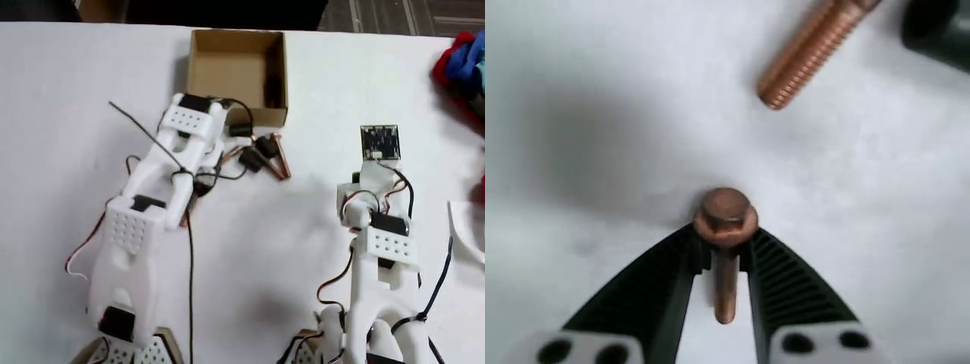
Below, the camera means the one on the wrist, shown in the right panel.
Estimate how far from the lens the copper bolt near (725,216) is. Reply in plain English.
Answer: Approximately 108mm.
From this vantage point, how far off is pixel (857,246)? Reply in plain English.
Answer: 134mm, roughly.
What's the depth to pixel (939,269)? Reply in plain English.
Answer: 141mm.
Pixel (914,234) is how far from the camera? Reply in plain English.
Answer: It's 129mm away.
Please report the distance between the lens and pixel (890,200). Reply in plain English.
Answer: About 120mm.
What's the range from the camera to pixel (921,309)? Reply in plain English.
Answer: That's 158mm.
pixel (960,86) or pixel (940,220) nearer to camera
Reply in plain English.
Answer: Closer: pixel (960,86)
